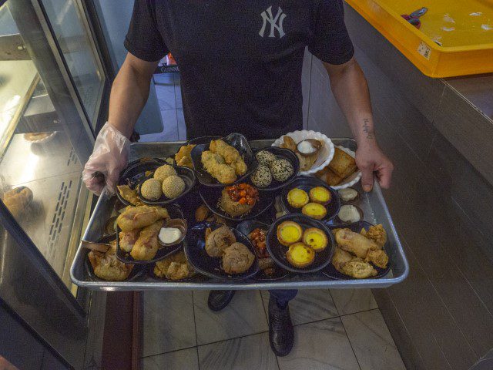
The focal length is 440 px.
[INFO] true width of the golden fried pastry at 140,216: 41 millimetres
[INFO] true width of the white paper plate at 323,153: 123 millimetres
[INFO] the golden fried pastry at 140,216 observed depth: 857 millimetres
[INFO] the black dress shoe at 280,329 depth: 1388 millimetres
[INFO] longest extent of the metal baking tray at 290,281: 623 millimetres
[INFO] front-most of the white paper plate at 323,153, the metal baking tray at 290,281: the metal baking tray
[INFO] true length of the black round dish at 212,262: 152 millimetres
